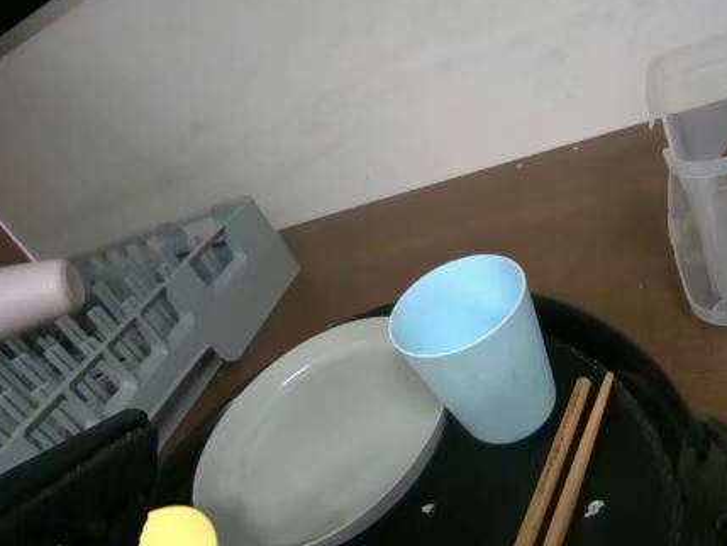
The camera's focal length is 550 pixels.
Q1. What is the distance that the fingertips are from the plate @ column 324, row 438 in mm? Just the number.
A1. 303

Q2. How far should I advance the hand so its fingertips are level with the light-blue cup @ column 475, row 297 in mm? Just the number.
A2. 205

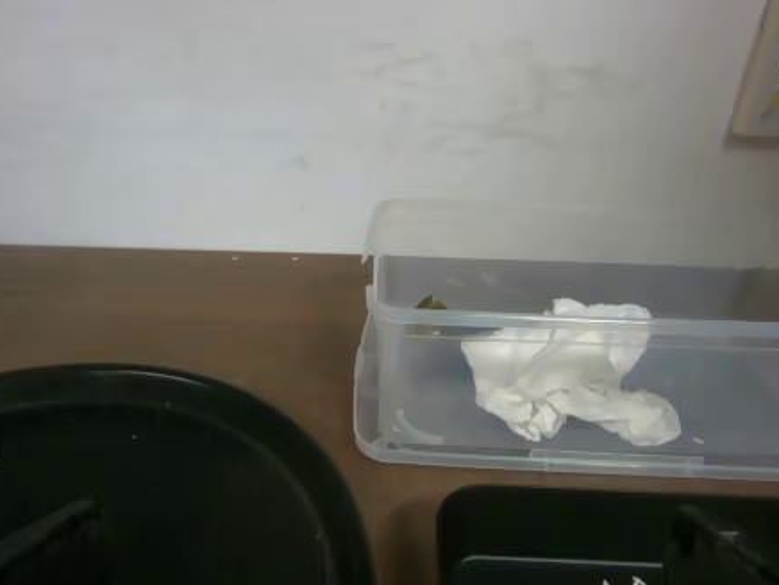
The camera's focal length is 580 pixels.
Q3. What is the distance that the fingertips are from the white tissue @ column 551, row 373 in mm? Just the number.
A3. 260

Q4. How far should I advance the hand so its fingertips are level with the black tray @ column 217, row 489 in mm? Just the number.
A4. 182

